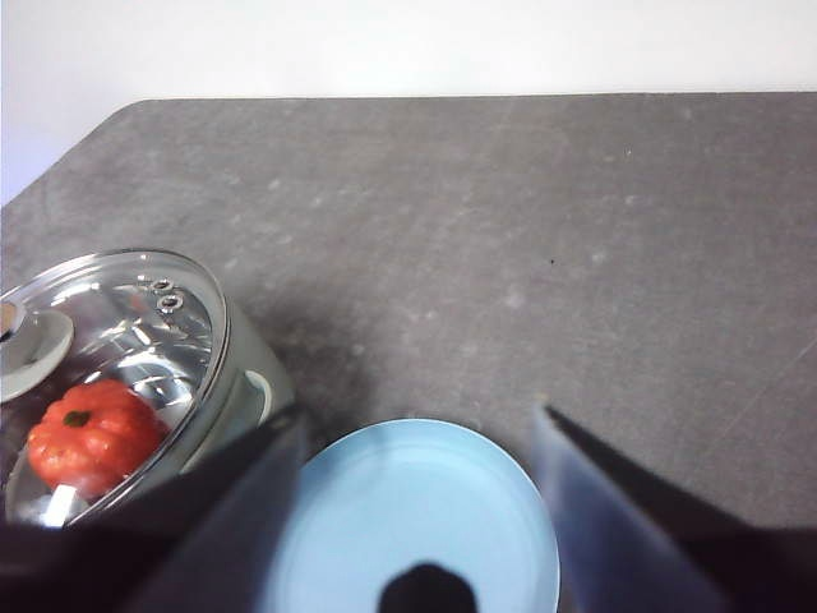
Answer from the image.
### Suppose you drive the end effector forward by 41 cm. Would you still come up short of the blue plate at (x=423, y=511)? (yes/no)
No

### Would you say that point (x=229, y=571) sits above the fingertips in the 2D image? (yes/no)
No

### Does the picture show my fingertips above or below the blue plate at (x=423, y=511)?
Above

